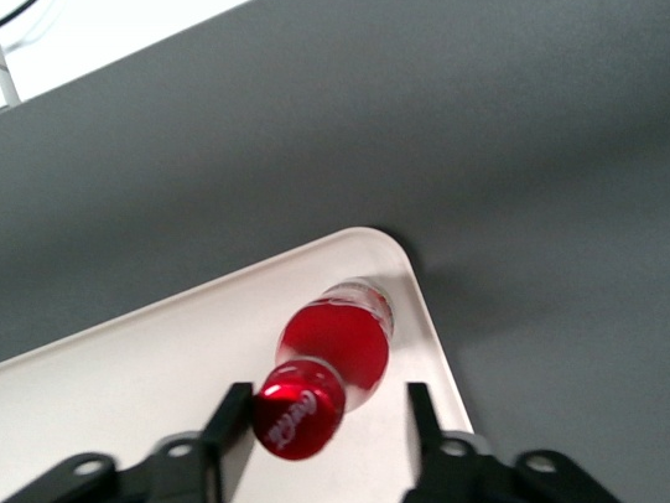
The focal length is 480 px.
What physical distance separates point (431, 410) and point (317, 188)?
0.721ft

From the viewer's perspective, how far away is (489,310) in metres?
0.312

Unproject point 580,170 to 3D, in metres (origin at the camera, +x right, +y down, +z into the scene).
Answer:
(0.161, -0.053, 0.305)

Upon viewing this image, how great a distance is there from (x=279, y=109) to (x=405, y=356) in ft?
0.618

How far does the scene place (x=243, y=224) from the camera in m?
0.333

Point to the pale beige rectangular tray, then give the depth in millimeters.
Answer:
(100, 378), 346 millimeters

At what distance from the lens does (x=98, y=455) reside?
107mm

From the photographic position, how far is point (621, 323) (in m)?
0.302

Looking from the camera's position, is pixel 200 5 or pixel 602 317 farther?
pixel 200 5

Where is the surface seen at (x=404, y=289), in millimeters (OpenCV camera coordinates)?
(47, 25, 319)

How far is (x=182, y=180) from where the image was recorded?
1.107ft

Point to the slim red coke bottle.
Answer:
[327,359]

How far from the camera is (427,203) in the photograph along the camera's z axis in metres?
0.317

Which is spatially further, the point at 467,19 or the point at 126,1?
the point at 126,1

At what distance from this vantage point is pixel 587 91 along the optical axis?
11.96 inches

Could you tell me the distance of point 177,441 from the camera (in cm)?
11.2

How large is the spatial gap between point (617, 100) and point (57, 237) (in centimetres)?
39.7

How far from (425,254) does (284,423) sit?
0.648ft

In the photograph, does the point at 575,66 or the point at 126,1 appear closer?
the point at 575,66
